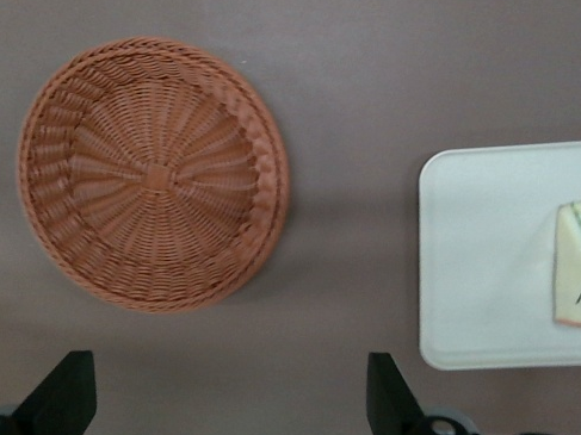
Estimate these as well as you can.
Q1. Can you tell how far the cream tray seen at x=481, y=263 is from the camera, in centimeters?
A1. 54.8cm

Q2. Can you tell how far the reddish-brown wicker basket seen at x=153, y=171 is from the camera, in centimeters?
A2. 51.7cm

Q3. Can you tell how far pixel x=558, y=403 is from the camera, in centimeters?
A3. 58.8cm

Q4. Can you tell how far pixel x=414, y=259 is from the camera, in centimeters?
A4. 55.0cm

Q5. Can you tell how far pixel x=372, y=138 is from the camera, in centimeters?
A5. 52.0cm

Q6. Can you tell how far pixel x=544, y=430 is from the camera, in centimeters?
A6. 59.6cm

